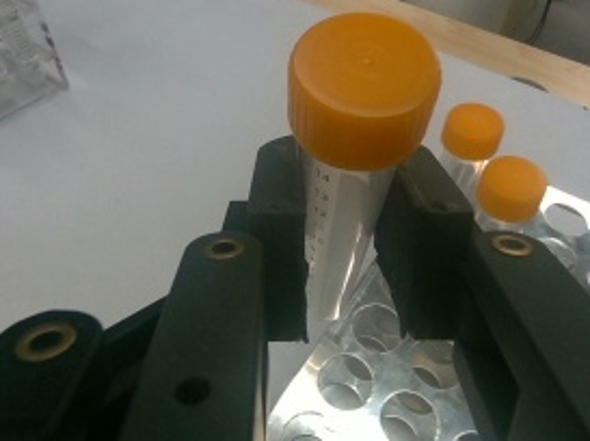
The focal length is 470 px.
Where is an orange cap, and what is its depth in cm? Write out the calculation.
Position in the image: (474, 126)
Opposite edges: (444, 131), (502, 131)
Size in pixels = 502 - 444 = 58 px
True size ≈ 2.0 cm
Depth = focal length · true size / size in pixels = 470 · 2.0 / 58 = 16.2 cm
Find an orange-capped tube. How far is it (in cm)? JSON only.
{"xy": [511, 182], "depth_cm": 14.8}
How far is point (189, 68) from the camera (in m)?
0.387
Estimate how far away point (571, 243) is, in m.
0.200
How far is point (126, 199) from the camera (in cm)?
29.5
